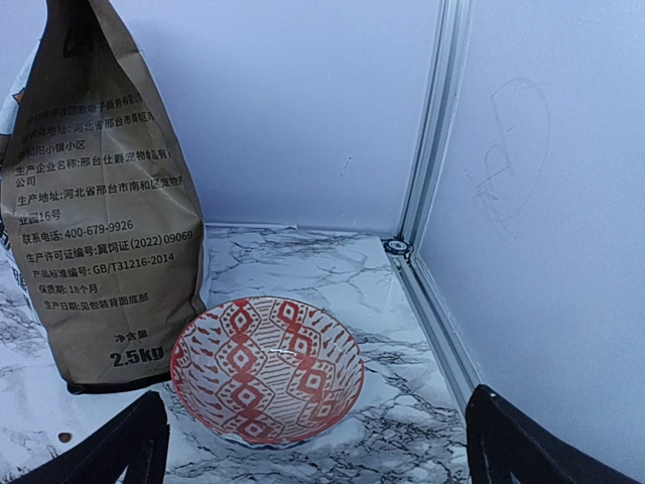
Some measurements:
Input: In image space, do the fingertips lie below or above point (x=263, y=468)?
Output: In the frame, the fingertips are above point (x=263, y=468).
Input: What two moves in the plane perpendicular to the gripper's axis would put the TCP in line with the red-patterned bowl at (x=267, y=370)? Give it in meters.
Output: It's 0.036 meters left and 0.109 meters down in the gripper's frame.
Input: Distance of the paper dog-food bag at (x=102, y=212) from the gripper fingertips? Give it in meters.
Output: About 0.155 meters.
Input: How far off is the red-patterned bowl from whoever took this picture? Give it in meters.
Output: 0.247 meters.
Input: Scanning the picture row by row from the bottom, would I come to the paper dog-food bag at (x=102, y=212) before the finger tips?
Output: No.
